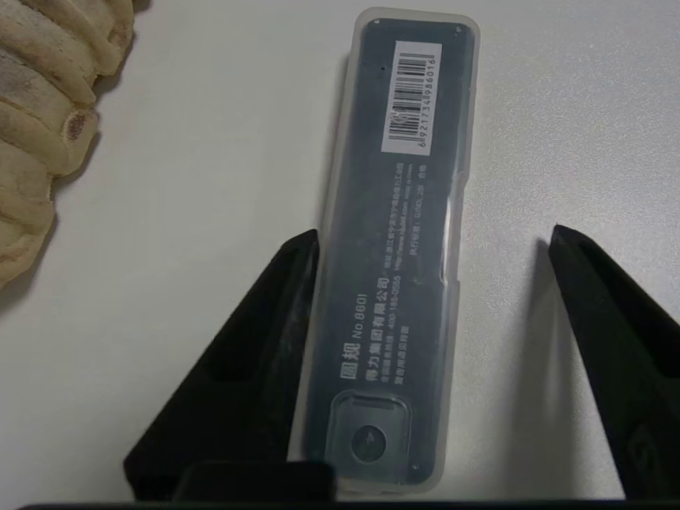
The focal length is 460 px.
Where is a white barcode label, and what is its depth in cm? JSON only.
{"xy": [416, 55], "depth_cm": 12.4}
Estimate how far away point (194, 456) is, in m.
0.065
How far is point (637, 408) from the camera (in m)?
0.079
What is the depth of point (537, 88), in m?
0.138
